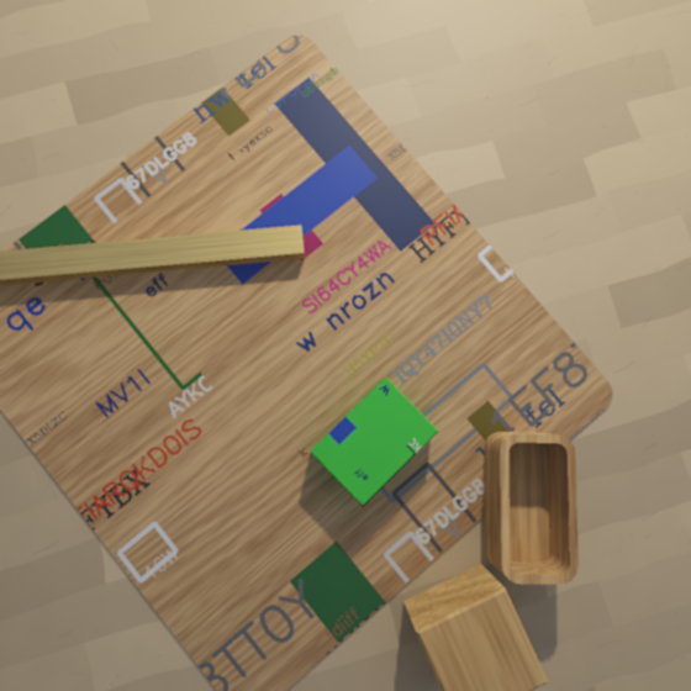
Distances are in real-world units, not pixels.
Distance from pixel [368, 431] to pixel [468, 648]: 111 millimeters
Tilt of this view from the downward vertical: 7 degrees
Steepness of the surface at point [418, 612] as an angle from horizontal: 90 degrees
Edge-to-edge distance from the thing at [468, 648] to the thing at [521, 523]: 5 millimeters
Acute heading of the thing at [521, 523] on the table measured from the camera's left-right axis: 89 degrees
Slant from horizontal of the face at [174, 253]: 0 degrees
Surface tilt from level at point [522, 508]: 0 degrees
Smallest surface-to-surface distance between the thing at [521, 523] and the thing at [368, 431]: 31 millimeters
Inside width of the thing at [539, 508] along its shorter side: 30 millimeters
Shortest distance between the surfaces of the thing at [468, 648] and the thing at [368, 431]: 58 millimeters
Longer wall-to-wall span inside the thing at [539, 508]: 65 millimeters
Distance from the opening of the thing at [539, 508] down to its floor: 27 millimeters
